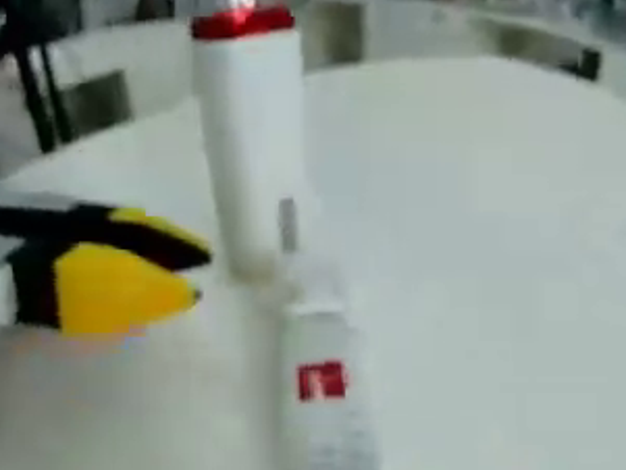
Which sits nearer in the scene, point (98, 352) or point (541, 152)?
point (98, 352)

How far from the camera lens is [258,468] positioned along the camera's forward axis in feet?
0.45

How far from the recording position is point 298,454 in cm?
11.6

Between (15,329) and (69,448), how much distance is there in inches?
3.90

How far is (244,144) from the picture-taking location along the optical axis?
18.7 centimetres

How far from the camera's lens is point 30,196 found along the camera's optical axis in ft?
0.62

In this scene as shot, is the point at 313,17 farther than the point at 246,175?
Yes

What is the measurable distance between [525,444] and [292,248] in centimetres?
14.5

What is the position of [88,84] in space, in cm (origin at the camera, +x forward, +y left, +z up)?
(161.2, 92.9, 66.5)

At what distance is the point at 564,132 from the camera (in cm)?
42.5

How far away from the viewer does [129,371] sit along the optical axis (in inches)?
7.01

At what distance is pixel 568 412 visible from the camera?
14.5cm

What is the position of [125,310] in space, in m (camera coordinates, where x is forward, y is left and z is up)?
(0.139, 0.063, -0.023)

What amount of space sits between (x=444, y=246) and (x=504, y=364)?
0.09 m

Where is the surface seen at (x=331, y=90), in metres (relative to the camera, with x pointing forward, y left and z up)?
(0.544, -0.022, 0.185)

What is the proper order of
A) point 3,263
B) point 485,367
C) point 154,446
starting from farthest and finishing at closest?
point 485,367
point 154,446
point 3,263

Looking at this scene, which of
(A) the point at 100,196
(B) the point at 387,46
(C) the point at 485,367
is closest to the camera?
(C) the point at 485,367

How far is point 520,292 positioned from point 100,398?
20.7 cm

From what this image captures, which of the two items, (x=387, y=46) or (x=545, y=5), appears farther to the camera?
(x=545, y=5)

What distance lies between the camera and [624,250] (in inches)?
9.32

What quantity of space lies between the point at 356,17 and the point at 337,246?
316.4cm

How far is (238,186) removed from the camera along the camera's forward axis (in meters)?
0.20
